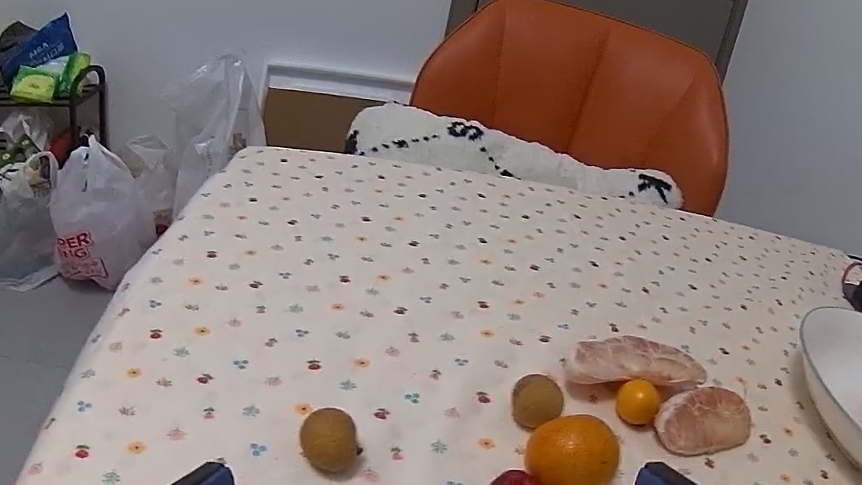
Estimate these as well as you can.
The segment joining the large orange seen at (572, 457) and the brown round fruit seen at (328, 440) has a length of 10 centimetres.
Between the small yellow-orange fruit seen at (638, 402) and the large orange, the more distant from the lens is the small yellow-orange fruit.
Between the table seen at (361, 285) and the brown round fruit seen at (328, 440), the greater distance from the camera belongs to the table.
